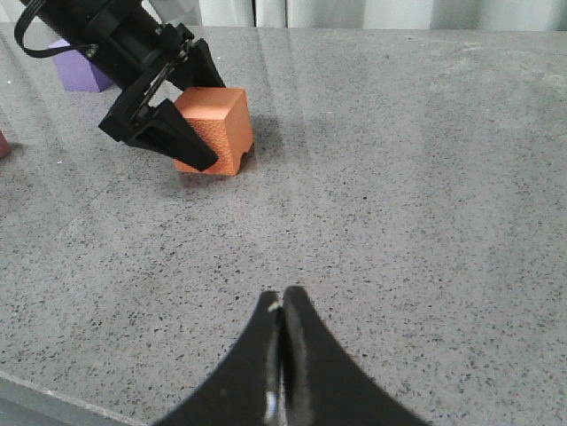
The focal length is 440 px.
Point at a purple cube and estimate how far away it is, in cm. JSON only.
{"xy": [80, 75], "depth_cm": 57.9}
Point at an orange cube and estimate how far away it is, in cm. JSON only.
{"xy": [217, 113], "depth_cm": 37.9}
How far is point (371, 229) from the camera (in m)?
0.334
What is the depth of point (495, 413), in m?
0.223
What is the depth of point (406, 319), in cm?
26.9
